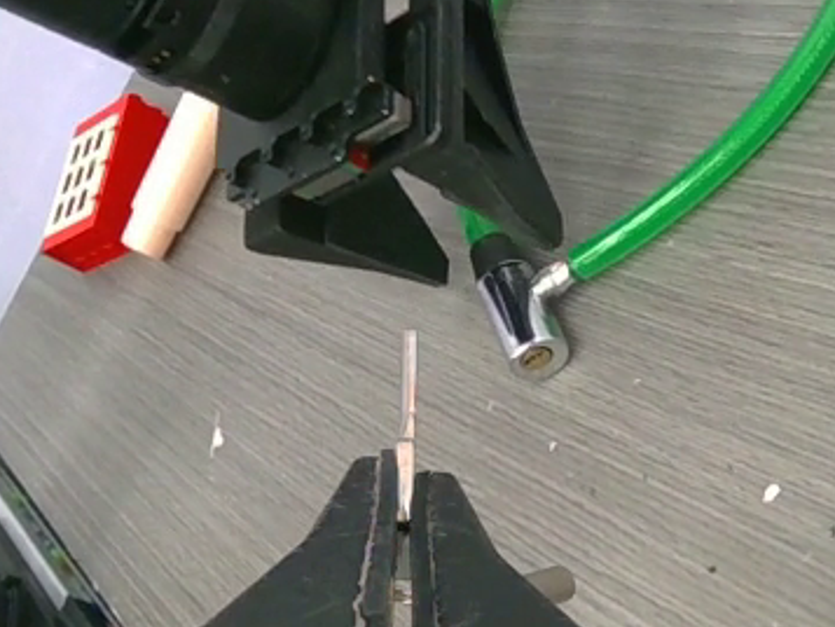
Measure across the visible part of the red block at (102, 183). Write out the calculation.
Real size ~ 11.0 cm
Edge pixels: (75, 265), (131, 97)
Size in the image = sqrt((131 - 75)**2 + (265 - 97)**2) = 177 px
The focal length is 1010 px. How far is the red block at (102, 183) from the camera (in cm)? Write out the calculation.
Depth = focal length * real size / size in the image = 1010 * 11.0 / 177 = 62.8 cm
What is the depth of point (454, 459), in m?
0.371
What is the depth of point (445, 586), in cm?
9.8
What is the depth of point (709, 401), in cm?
30.7
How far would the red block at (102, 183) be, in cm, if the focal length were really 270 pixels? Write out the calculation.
Depth = focal length * real size / size in the image = 270 * 11.0 / 177 = 16.8 cm
